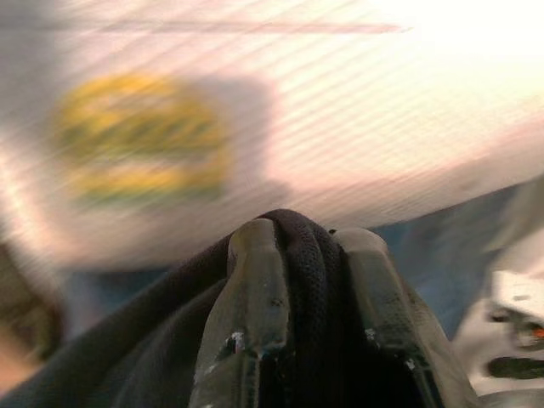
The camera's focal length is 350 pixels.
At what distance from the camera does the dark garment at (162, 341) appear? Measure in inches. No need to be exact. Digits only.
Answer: 4
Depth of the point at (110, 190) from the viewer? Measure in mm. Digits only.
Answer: 175
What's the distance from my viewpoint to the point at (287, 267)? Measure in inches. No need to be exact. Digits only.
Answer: 3
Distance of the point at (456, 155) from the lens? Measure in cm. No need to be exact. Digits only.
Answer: 25
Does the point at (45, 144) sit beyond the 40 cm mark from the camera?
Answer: nope
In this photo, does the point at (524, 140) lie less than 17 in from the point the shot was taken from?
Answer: yep
